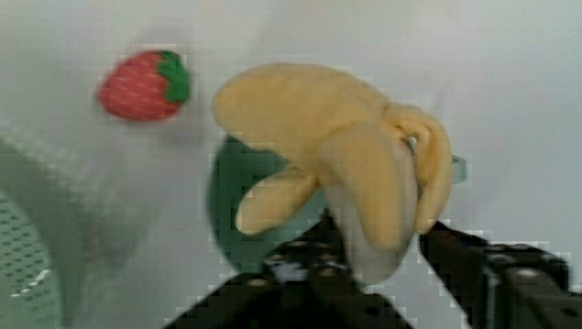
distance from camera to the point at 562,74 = 29.3 centimeters
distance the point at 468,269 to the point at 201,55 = 24.1 centimeters
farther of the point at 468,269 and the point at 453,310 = the point at 453,310
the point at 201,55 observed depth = 30.9 centimeters
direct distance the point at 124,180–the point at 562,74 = 31.4 centimeters
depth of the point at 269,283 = 10.8 centimeters
